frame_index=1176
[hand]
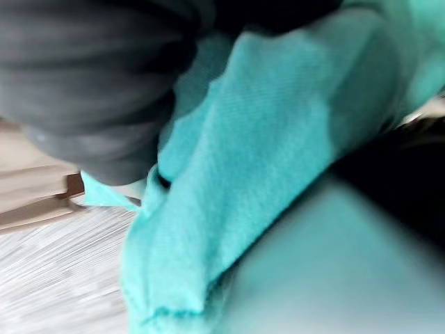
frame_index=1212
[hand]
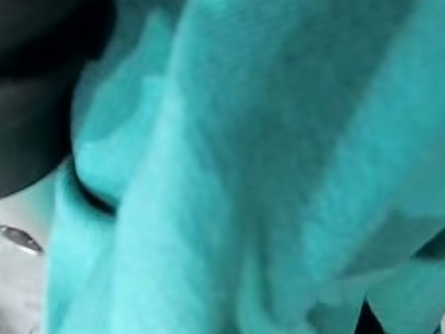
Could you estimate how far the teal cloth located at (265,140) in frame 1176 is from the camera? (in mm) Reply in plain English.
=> Looks like 63 mm.
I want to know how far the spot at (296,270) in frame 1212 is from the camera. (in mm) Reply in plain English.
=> Looks like 67 mm.
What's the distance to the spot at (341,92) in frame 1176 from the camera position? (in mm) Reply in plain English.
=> That's 62 mm.
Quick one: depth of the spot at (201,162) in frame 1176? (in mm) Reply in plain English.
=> Somewhere near 65 mm.
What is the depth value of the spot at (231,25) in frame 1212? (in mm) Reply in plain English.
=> The depth is 57 mm.
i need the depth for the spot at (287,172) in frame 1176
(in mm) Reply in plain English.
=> I'd estimate 65 mm.
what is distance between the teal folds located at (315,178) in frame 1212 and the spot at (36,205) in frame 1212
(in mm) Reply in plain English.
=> About 58 mm apart.
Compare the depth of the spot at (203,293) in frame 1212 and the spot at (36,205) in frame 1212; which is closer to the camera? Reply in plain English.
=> Going with the spot at (203,293) in frame 1212.
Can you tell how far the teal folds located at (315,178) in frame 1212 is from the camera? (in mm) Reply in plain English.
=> That's 66 mm.
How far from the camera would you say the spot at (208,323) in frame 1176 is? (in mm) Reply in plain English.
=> Somewhere near 70 mm.
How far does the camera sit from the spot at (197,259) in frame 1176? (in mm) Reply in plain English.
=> 67 mm from the camera.
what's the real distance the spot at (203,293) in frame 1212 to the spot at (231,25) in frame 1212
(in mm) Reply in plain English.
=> Around 37 mm, point to point.
